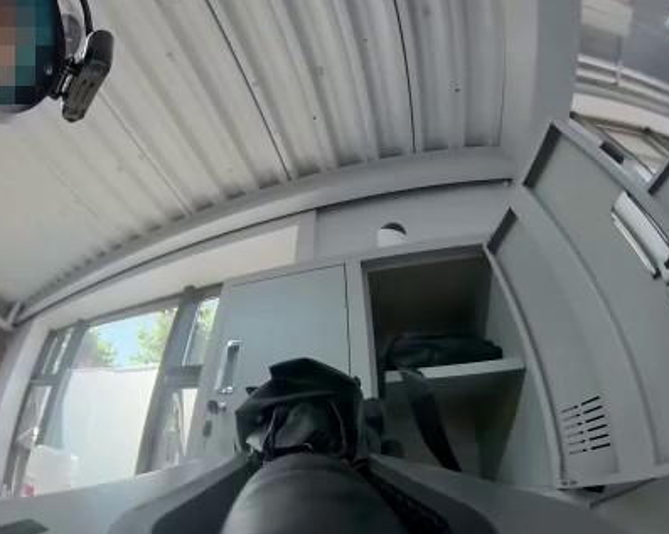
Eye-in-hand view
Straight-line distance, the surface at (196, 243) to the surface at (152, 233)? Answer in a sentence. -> They're about 0.45 meters apart.
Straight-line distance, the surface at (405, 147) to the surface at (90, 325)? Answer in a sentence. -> They're about 3.13 meters apart.
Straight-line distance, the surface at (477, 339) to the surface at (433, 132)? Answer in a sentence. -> They're about 1.27 meters apart.
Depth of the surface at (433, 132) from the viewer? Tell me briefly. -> 1.33 meters or so.
